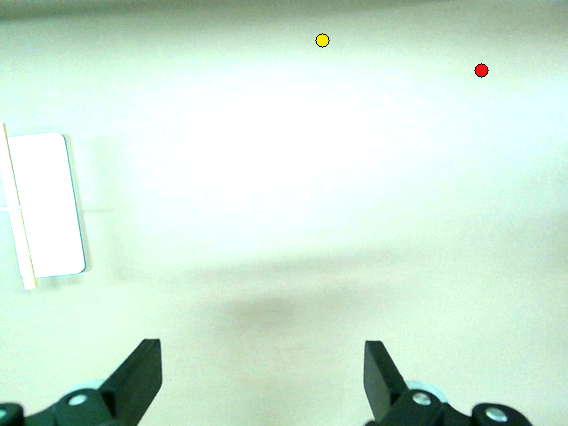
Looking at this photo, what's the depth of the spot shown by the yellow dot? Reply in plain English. The distance from the camera to the spot shown by the yellow dot is 56.9 cm.
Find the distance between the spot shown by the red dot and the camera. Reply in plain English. The spot shown by the red dot has a depth from the camera of 57.5 cm.
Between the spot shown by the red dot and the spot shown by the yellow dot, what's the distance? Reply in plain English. The real-world distance between the spot shown by the red dot and the spot shown by the yellow dot is approximately 27.3 cm.
